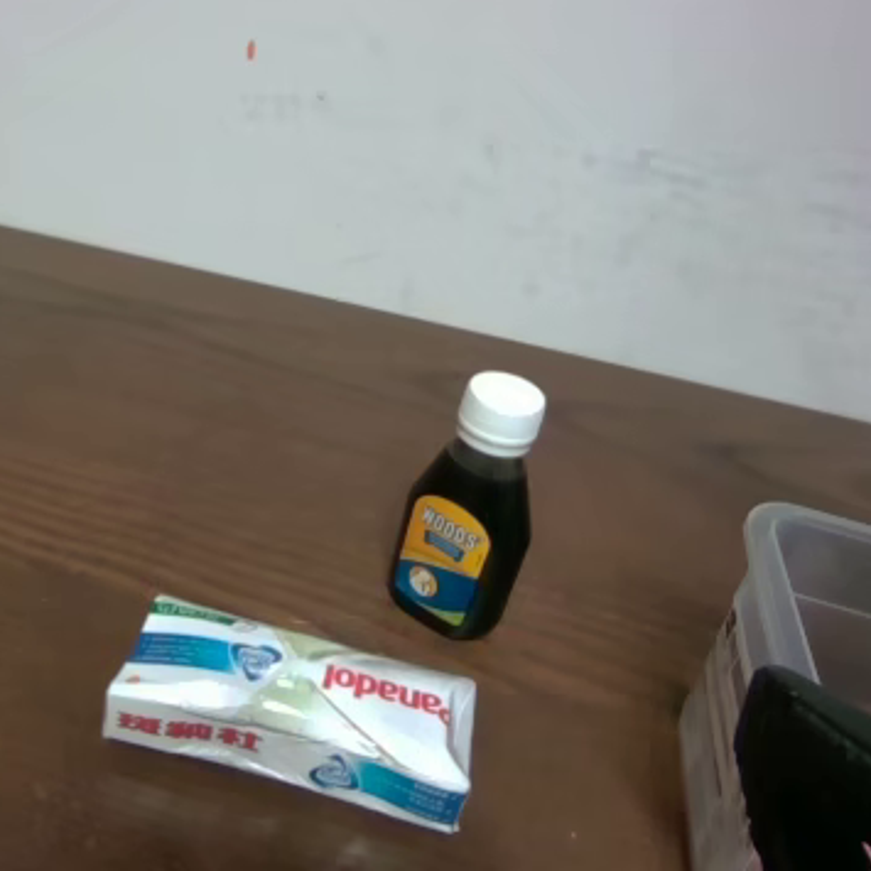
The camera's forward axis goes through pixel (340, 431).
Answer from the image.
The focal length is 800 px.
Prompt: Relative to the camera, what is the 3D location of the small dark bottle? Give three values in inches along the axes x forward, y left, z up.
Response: 12.4, -1.9, -1.7

